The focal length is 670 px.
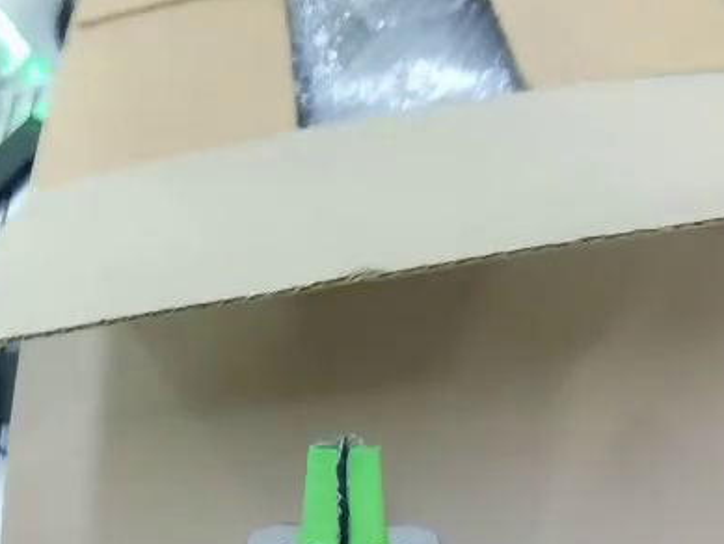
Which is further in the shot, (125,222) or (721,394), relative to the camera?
(721,394)

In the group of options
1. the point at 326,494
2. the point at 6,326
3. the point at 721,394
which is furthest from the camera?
the point at 721,394

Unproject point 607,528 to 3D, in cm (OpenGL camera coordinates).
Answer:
(11.1, -11.2, -27.4)

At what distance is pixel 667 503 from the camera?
0.904ft

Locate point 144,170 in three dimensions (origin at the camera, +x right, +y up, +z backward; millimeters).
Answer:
(-90, 43, -270)

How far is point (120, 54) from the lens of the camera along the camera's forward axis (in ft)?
1.057

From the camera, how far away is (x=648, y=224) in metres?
0.164

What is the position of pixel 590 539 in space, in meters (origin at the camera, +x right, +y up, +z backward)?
(0.103, -0.116, -0.272)

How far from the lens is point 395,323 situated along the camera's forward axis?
0.342 m

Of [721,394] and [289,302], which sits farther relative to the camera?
[289,302]

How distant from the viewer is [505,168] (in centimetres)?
20.3

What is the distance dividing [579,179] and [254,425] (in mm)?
202

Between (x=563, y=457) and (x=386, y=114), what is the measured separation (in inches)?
6.75

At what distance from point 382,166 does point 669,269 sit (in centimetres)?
19.8

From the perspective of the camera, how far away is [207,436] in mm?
319

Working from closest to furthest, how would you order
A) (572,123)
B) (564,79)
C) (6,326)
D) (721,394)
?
(6,326), (572,123), (564,79), (721,394)

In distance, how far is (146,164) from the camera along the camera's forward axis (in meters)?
0.275

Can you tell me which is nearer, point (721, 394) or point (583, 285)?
point (721, 394)

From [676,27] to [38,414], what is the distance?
38.2cm

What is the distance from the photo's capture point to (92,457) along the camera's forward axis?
31.8 centimetres

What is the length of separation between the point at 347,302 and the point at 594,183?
18.6 cm

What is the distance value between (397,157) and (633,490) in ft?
0.607

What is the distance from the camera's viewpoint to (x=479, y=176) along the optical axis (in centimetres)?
20.3
